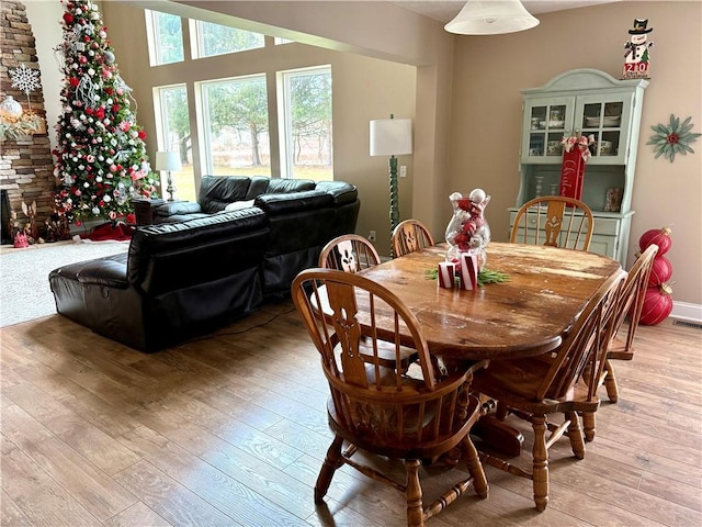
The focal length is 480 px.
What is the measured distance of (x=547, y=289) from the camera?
2.06m

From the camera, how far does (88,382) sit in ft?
9.50

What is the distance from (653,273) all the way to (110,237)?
6980mm

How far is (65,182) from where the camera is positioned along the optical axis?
6758 millimetres

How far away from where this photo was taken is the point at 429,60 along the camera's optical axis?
4262mm

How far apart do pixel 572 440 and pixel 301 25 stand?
275 cm

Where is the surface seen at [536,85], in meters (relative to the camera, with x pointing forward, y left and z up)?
(4.20, -1.63, 1.57)

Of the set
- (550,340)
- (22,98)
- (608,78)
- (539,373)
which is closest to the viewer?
(550,340)

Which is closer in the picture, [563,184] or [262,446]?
[262,446]

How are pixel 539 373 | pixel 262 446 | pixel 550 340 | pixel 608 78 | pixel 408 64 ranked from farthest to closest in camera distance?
pixel 408 64, pixel 608 78, pixel 262 446, pixel 539 373, pixel 550 340

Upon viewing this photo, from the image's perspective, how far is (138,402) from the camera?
267cm

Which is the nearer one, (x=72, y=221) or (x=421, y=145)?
(x=421, y=145)

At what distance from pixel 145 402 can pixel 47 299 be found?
2477 millimetres

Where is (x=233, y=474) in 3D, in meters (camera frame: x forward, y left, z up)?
(2.07, 0.51, -0.92)

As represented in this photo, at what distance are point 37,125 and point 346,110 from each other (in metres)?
4.96

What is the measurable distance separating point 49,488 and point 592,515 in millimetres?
2192

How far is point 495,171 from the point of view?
4.56m

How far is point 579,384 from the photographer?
1947 millimetres

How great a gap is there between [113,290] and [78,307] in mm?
672

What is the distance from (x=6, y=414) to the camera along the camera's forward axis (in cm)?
257

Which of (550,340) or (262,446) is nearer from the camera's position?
(550,340)

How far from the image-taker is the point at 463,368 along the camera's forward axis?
168 cm

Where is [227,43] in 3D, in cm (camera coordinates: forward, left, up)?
(647, 167, 298)
